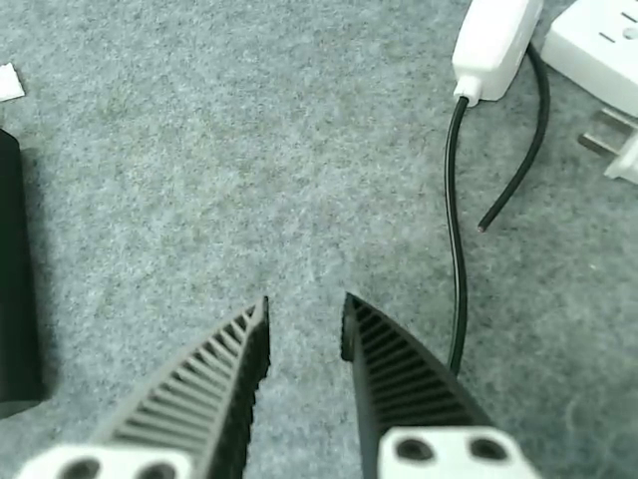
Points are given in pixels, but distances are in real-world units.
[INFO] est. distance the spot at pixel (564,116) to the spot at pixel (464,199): 5 cm
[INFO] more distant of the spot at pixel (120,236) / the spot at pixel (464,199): The spot at pixel (120,236)
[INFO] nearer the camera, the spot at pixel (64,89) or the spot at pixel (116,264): The spot at pixel (116,264)
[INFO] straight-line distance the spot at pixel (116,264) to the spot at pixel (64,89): 10 cm
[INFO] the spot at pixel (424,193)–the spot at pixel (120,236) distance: 13 cm
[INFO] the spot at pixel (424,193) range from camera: 18 cm
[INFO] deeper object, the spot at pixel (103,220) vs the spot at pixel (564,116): The spot at pixel (103,220)
